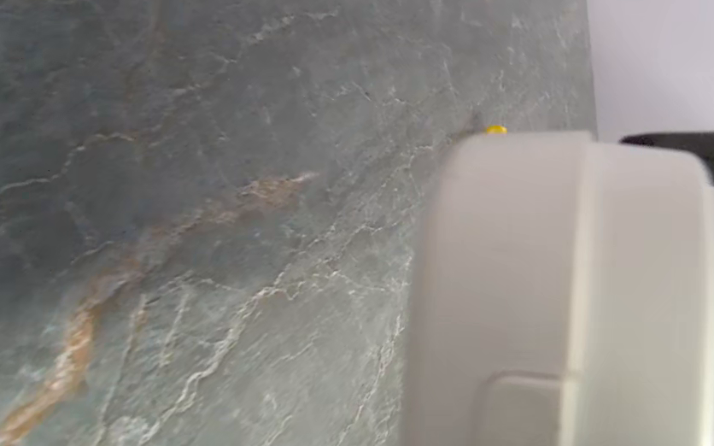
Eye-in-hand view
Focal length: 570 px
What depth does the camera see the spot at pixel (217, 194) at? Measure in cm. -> The estimated depth of the spot at pixel (217, 194) from the camera is 19.5 cm.
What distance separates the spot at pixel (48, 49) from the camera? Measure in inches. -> The spot at pixel (48, 49) is at a depth of 6.3 in.
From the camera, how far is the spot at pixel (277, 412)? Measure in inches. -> From the viewpoint of this photo, the spot at pixel (277, 412) is 8.2 in away.
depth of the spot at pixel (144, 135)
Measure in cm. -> The spot at pixel (144, 135) lies at roughly 17.8 cm from the camera.
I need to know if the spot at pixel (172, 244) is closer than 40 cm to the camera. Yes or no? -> Yes
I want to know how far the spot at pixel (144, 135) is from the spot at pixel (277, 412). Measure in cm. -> Going straight from the spot at pixel (144, 135) to the spot at pixel (277, 412) covers 9.5 cm.
